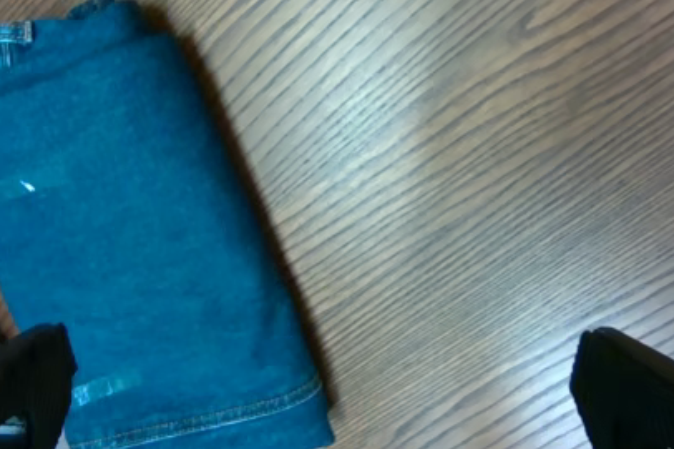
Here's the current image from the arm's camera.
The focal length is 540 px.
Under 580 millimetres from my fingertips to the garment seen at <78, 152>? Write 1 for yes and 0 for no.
1
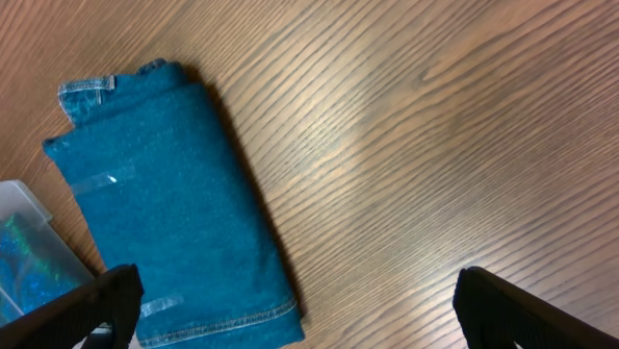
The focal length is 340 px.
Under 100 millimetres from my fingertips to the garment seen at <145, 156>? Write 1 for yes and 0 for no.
0
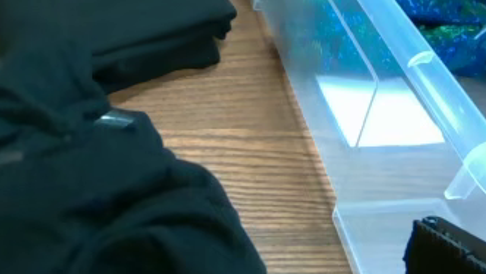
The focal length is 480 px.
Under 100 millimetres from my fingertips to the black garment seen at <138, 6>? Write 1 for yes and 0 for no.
0
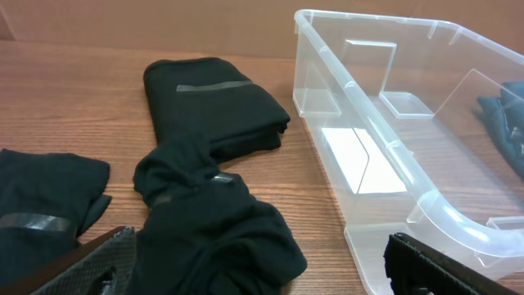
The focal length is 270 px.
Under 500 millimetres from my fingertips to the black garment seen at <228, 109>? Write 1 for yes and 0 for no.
1
